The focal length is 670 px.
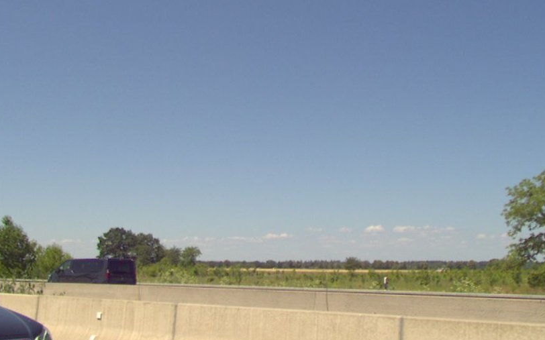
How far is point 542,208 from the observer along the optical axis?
5581 centimetres

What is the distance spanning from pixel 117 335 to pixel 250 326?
8.33 ft

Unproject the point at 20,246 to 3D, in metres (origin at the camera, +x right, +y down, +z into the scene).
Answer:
(-21.48, 6.33, 55.70)

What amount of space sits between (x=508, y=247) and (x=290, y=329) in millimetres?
57757

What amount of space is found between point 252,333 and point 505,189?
54681 millimetres

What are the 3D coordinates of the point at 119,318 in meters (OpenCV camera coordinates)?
(-2.32, 2.18, 9.86)

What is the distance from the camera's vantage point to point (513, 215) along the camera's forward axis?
56627 mm

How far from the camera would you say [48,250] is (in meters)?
53.6

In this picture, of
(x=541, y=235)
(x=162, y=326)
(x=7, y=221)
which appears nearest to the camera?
(x=162, y=326)

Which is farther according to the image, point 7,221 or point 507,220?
point 507,220

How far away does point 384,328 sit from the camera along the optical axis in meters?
7.13

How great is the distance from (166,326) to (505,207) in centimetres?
5373

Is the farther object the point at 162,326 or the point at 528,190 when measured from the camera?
the point at 528,190

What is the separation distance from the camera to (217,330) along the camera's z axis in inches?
338

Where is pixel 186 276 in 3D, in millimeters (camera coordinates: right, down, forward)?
(-5292, 6384, 40430)

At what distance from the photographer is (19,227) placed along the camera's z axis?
183 ft

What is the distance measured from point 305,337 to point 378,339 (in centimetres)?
94

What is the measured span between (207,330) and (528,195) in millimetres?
54418

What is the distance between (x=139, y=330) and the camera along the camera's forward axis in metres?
9.50

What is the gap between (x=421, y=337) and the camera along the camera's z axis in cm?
690

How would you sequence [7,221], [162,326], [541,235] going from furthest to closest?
1. [541,235]
2. [7,221]
3. [162,326]

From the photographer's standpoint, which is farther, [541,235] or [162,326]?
[541,235]

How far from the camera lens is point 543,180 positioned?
58.2 meters
